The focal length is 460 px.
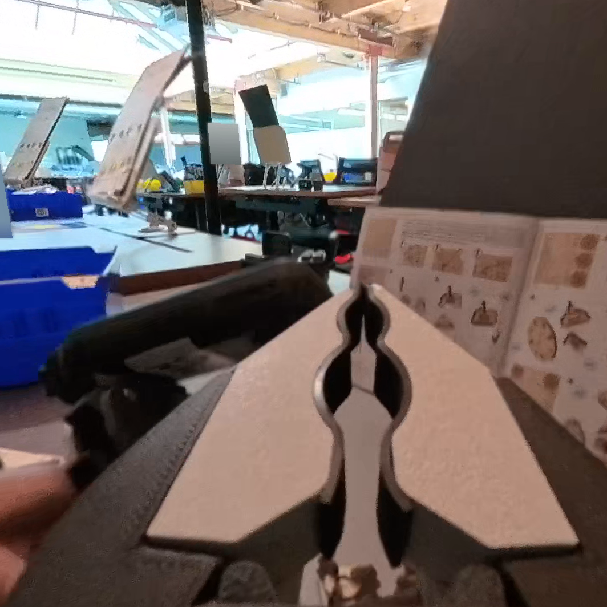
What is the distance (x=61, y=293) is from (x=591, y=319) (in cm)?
43.4

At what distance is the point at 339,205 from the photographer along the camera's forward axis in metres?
2.445

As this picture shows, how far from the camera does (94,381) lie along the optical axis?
19.2 cm

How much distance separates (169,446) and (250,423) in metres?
0.014

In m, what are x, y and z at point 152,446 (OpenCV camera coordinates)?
(-0.025, 0.025, 0.081)

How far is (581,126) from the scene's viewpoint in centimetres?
32.9

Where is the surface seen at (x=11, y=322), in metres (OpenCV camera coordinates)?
(-0.252, 0.019, 0.443)

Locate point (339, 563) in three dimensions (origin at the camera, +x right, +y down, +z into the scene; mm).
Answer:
(20, 135, 230)

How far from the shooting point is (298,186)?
2.845 metres

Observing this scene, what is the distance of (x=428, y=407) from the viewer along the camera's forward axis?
84 millimetres

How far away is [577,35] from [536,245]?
7.10 inches

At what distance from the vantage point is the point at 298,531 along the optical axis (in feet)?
0.222

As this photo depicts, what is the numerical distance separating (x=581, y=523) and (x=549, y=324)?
27.0cm

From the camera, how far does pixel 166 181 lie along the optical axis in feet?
15.966

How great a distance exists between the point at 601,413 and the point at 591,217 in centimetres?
13.9

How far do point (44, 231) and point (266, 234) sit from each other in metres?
1.022

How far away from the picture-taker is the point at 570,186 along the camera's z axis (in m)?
0.324

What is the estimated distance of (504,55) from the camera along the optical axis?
15.78 inches
